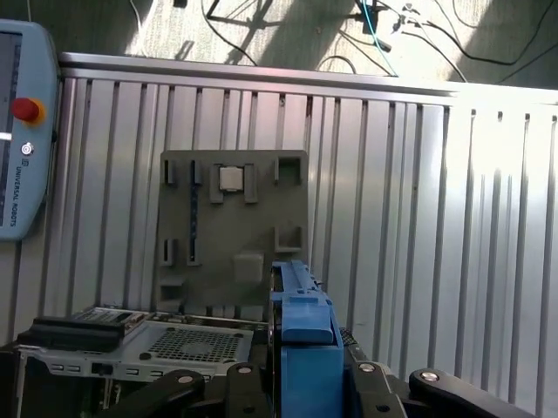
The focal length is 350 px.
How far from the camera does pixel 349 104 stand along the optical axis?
0.500 metres

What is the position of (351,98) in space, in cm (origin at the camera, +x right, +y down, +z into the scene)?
(10.9, -16.6, 50.1)

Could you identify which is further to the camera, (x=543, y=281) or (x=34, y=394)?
(x=543, y=281)

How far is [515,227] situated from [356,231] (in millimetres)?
234

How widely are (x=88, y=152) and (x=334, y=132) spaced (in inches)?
13.98

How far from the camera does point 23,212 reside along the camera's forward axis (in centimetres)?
45.5

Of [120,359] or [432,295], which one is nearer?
[120,359]

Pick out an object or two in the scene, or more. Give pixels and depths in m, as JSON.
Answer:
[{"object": "grey control tablet", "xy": [22, 130], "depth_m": 0.457}, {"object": "flat grey tray", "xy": [231, 226], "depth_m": 0.481}]

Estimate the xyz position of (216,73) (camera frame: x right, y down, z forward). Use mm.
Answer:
(-87, -202, 499)

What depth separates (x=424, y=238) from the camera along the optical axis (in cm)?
49.6

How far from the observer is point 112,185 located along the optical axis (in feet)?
1.614

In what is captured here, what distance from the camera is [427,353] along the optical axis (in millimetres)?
490

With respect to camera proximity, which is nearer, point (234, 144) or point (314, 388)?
point (314, 388)

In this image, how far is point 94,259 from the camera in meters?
0.488

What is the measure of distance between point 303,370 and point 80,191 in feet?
1.579

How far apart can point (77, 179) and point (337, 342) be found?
489 mm

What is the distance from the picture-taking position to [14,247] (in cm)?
48.8

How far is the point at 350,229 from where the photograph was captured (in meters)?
0.494
